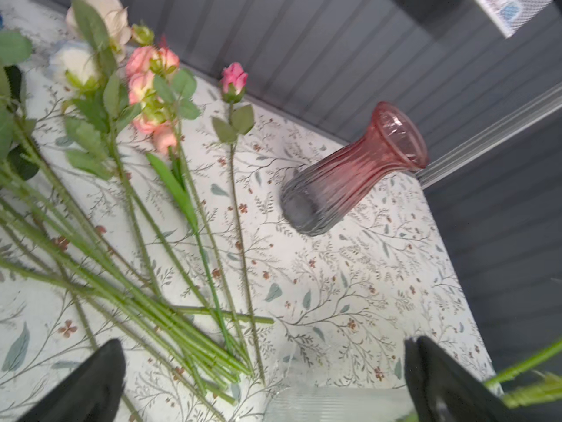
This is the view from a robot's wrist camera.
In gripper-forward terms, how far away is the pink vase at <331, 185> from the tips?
31.7 centimetres.
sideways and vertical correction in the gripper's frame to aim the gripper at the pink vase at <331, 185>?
You'd move 9.9 centimetres to the right and 10.0 centimetres down.
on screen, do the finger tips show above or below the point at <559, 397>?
In the photo, the finger tips are above the point at <559, 397>.
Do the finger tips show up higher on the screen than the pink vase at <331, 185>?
No.
